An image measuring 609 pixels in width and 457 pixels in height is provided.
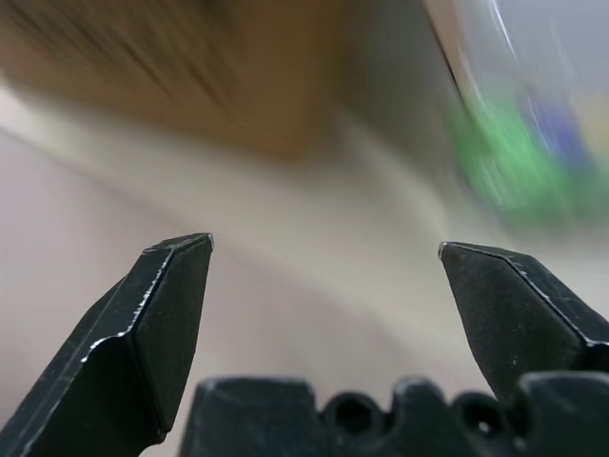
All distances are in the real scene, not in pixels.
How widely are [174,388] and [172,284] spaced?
0.020 m

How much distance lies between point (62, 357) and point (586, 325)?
0.082 meters

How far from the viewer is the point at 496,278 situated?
0.256ft

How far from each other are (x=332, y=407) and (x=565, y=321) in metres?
0.041

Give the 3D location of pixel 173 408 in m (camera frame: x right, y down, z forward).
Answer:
(-0.024, 0.035, 0.071)

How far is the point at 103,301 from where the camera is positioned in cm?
6.4

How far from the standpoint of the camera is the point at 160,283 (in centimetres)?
6.7

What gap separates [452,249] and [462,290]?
0.037 ft

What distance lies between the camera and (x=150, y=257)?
0.239 ft

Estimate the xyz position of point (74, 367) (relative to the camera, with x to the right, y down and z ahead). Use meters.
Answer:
(-0.032, 0.020, 0.053)

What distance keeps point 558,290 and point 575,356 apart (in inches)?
0.49

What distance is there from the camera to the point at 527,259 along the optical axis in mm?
75

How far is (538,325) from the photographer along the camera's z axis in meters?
0.066

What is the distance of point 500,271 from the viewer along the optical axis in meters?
0.076

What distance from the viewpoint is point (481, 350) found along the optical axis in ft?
0.275

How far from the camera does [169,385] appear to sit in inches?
2.74

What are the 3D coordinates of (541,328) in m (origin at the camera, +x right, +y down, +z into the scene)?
(0.042, 0.018, 0.065)
